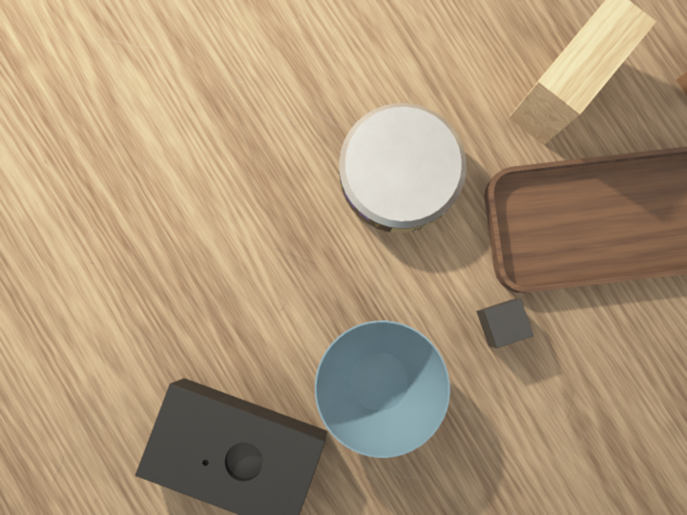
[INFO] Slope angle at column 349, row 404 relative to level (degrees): 49
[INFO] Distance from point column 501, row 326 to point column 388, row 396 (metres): 0.09
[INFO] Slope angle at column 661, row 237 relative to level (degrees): 0
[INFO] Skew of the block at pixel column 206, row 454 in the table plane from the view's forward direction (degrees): 68
